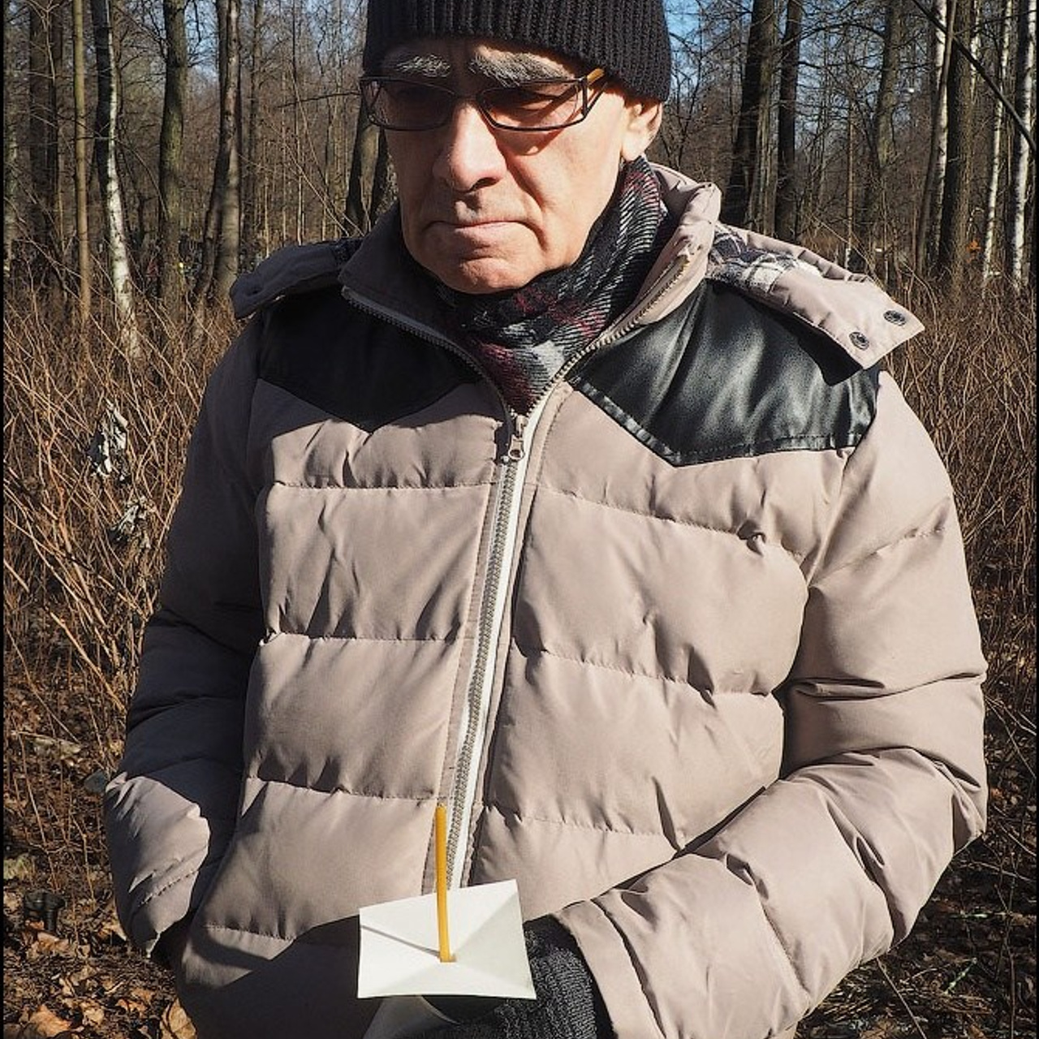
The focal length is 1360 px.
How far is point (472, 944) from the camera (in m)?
0.79
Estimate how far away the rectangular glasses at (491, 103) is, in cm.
83.3
